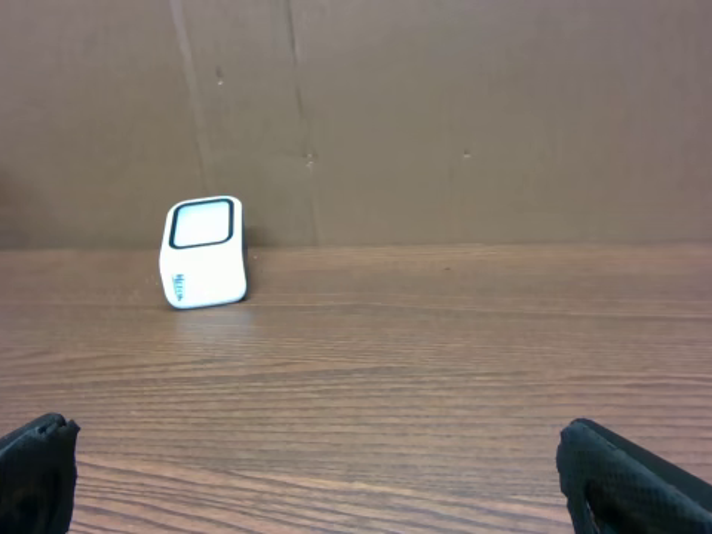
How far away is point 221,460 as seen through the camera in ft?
1.077

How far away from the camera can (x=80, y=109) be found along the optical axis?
62.9 centimetres

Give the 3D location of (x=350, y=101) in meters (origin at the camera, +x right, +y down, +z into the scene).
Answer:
(-0.007, -0.196, 0.571)

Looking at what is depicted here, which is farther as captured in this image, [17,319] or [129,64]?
[129,64]

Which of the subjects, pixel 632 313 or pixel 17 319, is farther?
pixel 17 319

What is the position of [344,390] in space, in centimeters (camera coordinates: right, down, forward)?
(-0.9, 9.9, 38.6)

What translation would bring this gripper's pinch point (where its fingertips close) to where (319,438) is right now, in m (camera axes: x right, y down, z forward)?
(-0.021, 0.087, 0.247)

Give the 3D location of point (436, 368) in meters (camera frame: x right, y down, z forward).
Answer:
(0.066, 0.084, 0.404)

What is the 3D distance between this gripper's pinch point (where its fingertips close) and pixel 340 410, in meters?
0.280

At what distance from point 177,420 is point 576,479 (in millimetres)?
338

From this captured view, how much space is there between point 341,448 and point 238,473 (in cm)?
7.2

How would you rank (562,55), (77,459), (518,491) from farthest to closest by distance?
(562,55)
(77,459)
(518,491)

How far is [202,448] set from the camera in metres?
0.339

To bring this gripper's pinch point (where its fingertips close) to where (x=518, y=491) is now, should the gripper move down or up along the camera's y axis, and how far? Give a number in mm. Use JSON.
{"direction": "down", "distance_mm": 100}

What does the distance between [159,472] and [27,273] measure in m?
0.487

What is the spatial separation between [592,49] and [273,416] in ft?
1.592

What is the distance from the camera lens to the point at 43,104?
63.6 centimetres

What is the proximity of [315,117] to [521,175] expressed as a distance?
10.09 inches

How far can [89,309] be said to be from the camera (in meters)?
0.541

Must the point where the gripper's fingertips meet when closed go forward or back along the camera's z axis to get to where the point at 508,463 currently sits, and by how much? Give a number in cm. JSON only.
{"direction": "forward", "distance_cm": 21.8}

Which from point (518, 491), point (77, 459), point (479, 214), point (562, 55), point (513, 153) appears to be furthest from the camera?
point (479, 214)

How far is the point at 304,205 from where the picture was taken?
2.089 ft

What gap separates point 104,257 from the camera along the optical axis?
0.682 m

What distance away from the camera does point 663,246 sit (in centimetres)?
57.5

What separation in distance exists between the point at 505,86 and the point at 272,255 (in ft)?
1.141

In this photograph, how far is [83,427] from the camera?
0.364 metres

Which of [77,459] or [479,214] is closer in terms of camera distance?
[77,459]
